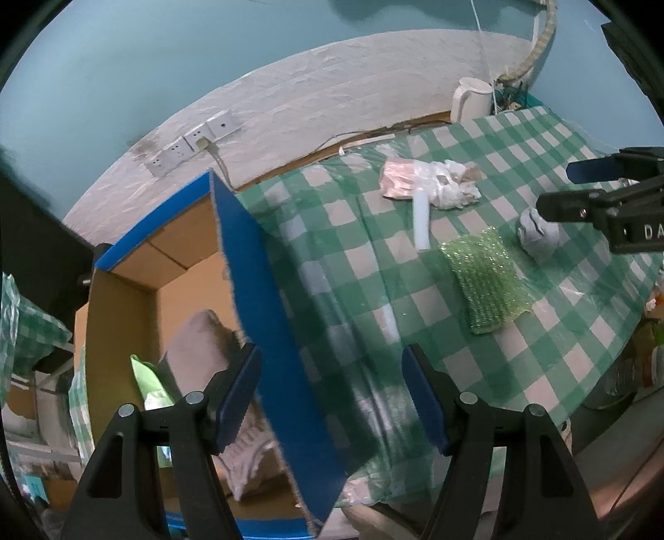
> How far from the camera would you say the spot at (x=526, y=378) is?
Roughly 6.9 inches.
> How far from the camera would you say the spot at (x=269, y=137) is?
Roughly 28.7 inches.
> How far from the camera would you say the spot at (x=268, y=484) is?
Roughly 7.2 inches.
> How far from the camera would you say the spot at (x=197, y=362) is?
Roughly 8.4 inches.
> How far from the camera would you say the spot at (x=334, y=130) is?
Roughly 30.7 inches.
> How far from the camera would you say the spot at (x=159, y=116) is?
Roughly 19.8 inches.
